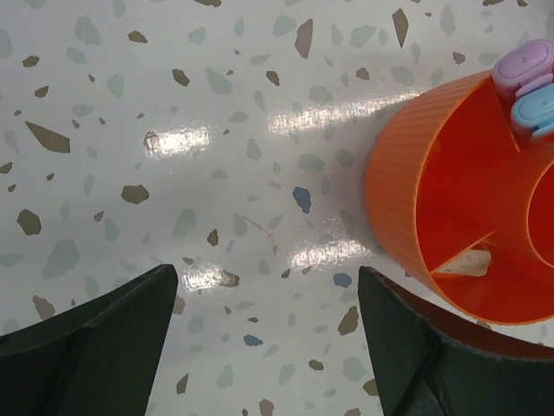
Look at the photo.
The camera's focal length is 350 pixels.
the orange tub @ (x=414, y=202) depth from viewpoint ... 6.8 in.
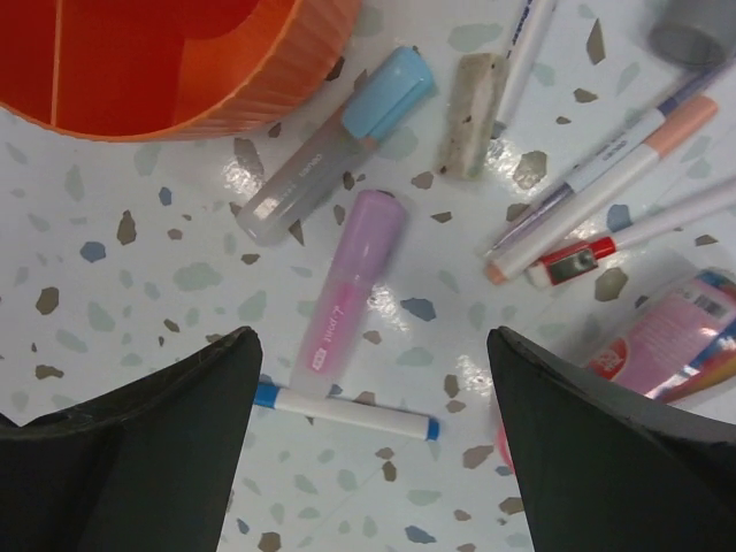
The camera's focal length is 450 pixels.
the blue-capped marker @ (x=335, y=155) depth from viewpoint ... 8.4 in.
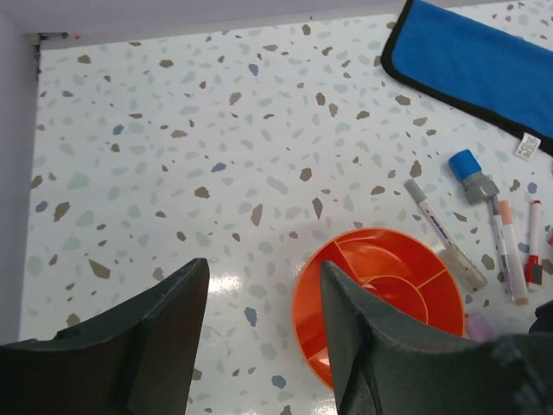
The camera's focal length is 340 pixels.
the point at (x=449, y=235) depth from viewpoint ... 15.5 in.
